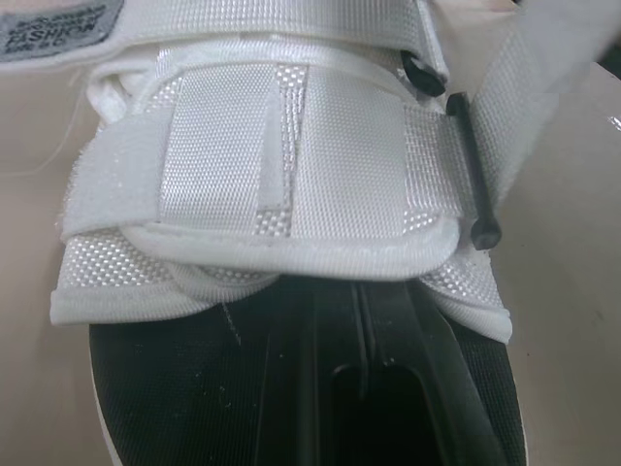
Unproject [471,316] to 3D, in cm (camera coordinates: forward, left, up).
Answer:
(7.3, -3.1, -1.6)

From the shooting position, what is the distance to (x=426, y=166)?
0.227 feet

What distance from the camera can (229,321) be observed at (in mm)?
71

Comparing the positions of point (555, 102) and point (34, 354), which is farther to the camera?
point (34, 354)

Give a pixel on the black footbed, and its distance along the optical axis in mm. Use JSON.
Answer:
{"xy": [166, 389], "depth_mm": 71}

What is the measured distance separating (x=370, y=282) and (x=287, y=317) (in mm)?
15

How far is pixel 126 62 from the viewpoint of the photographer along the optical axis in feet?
0.263

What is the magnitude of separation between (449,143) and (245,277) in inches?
1.77

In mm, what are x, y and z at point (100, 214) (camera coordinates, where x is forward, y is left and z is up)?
(68, 38, 3)

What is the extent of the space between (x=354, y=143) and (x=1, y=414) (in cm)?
9.3

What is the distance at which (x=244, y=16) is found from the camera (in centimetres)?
7.3

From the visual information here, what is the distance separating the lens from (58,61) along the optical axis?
80 mm

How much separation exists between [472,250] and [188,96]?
0.063 metres

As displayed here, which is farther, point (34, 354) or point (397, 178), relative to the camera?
point (34, 354)

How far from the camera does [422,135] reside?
71mm

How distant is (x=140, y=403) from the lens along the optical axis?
0.071 metres

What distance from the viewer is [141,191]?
0.221 ft

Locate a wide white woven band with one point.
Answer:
(281, 166)

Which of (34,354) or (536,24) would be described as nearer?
(536,24)
